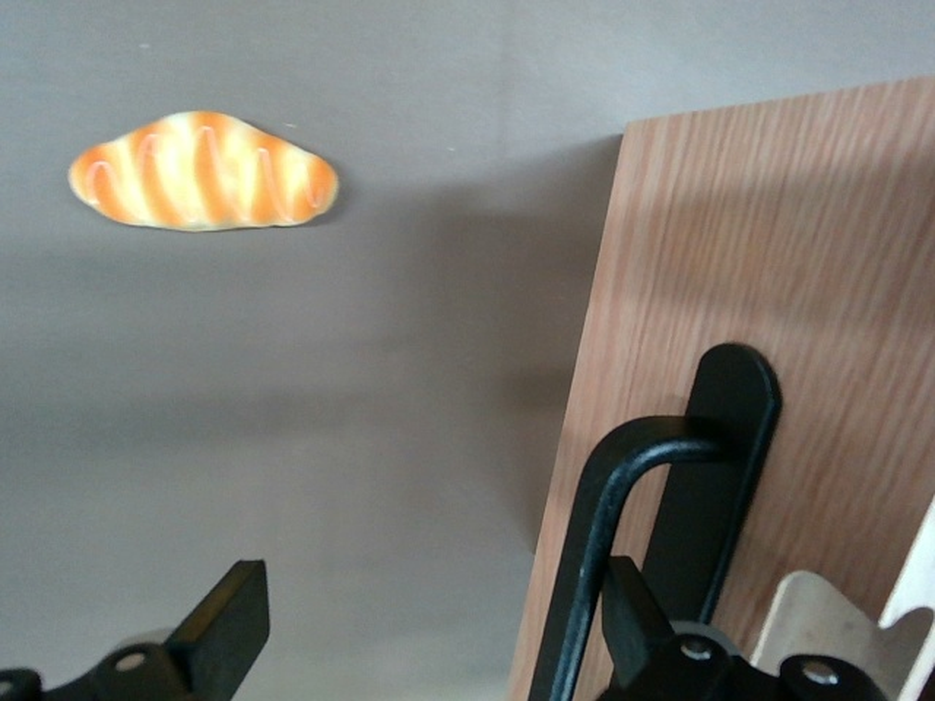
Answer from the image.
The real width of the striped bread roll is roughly 6.1 centimeters.
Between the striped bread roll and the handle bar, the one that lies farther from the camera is the striped bread roll.
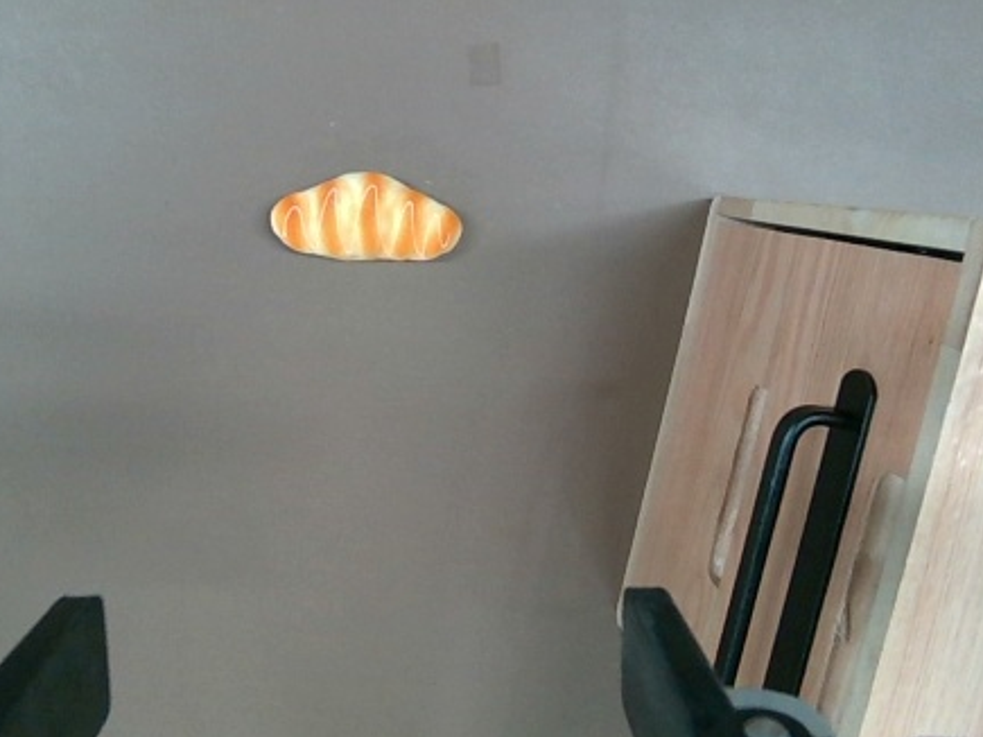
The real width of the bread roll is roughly 6.2 centimeters.
